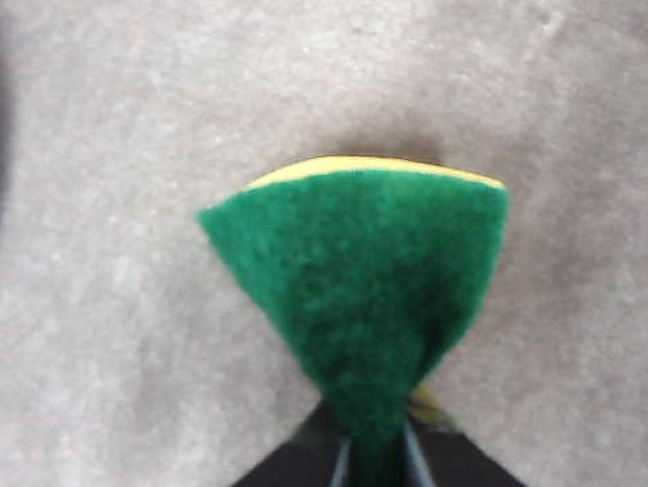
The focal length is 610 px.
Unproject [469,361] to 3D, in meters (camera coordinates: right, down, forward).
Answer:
(0.032, 0.026, 0.132)

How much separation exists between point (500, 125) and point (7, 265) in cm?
11.5

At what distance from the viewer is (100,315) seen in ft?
0.47

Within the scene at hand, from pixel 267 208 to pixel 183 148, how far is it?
0.124 ft

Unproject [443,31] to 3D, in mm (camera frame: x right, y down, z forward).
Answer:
(27, -47, 136)

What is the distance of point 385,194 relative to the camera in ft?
0.36

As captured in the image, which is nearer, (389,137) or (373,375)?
(373,375)

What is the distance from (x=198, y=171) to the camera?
141 millimetres

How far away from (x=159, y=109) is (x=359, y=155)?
0.05 meters

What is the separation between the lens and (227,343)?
139mm

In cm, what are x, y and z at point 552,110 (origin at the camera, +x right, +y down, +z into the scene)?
(5.0, -2.9, 13.2)

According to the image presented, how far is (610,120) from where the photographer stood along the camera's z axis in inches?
5.14

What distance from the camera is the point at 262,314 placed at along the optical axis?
13.8 cm

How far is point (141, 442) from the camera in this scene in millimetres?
140

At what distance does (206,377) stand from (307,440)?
1.87 inches

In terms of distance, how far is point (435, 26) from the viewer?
0.14 metres

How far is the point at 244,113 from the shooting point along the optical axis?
0.14m

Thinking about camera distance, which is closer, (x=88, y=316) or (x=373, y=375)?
(x=373, y=375)

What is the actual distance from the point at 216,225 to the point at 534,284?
0.07 metres

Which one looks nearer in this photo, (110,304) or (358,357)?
(358,357)

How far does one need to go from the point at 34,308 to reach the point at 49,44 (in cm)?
6.0
